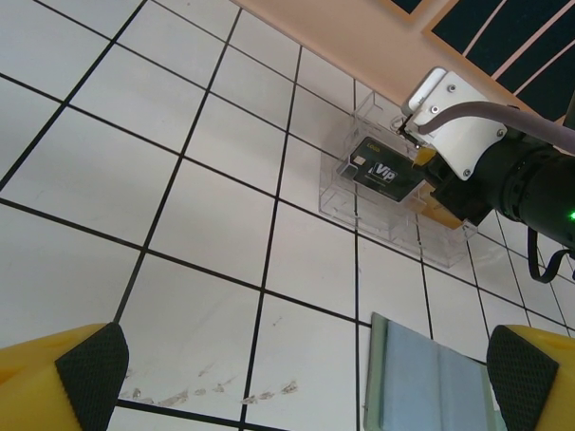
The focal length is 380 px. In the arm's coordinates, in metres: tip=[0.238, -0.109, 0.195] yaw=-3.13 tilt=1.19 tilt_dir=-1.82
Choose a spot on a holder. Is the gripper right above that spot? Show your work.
Holder: pixel (380, 217)
Spot straight below the gripper: (132, 423)
Gap right in the image ≈ 0.221 m
Gap up in the image ≈ 0.227 m
Image right, in the arm's axes = (cos(yaw), sin(yaw)) = (cos(-3.13), sin(-3.13)) = (-1.000, -0.012)
Image up, in the arm's axes = (-sin(yaw), cos(yaw)) = (0.012, -1.000)
Move = gap right * image right + gap up * image up = 0.221 * (-1.000, -0.012) + 0.227 * (0.012, -1.000) = (-0.218, -0.230) m
Goal = tip + move = (0.238, -0.109) + (-0.218, -0.230) = (0.020, -0.339) m
Length of the move = sqrt((-0.218)^2 + (-0.230)^2) = 0.317 m
Lined up (within 0.02 m)? 0.317 >= 0.02, so no
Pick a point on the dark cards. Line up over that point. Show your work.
Dark cards: pixel (384, 175)
Spot straight below the gripper: (132, 423)
Gap right in the image ≈ 0.185 m
Gap up in the image ≈ 0.240 m
Image right, in the arm's axes = (cos(yaw), sin(yaw)) = (cos(-3.13), sin(-3.13)) = (-1.000, -0.012)
Image up, in the arm's axes = (-sin(yaw), cos(yaw)) = (0.012, -1.000)
Move = gap right * image right + gap up * image up = 0.185 * (-1.000, -0.012) + 0.240 * (0.012, -1.000) = (-0.182, -0.242) m
Goal = tip + move = (0.238, -0.109) + (-0.182, -0.242) = (0.056, -0.351) m
Length of the move = sqrt((-0.182)^2 + (-0.242)^2) = 0.303 m
Lined up before moving (within 0.02 m)? 0.303 >= 0.02, so no
